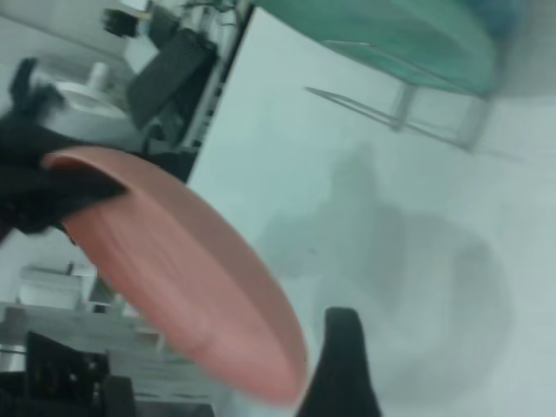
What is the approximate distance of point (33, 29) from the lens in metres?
2.378

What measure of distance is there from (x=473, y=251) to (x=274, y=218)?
0.269 metres

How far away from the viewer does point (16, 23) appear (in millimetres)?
2351

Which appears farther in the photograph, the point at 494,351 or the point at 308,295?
the point at 308,295

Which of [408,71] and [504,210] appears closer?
[504,210]

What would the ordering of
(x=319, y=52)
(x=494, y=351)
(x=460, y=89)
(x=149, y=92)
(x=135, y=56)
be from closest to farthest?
(x=494, y=351), (x=460, y=89), (x=319, y=52), (x=149, y=92), (x=135, y=56)

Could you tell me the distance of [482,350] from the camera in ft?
1.047

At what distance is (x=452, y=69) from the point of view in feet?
1.094

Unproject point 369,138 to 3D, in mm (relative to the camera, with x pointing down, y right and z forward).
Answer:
(-64, 83, 457)

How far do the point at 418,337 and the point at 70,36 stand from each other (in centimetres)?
247.0

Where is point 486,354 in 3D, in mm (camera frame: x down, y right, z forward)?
(84, 126, 316)

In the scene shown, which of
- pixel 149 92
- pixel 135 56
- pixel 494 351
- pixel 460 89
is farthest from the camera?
pixel 135 56

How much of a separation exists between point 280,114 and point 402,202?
25.7 cm

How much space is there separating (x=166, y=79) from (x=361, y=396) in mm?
1493

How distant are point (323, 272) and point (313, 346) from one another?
0.065 m

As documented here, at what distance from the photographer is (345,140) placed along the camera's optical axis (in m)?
0.489

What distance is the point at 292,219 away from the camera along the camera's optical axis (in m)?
0.543

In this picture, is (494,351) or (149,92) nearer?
(494,351)

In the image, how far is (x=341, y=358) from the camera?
99 mm

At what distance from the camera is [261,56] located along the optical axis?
27.58 inches

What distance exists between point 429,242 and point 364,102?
0.524ft

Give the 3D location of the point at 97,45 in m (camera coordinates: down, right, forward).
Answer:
(-0.778, -0.814, 2.473)

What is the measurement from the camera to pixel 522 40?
0.340 meters
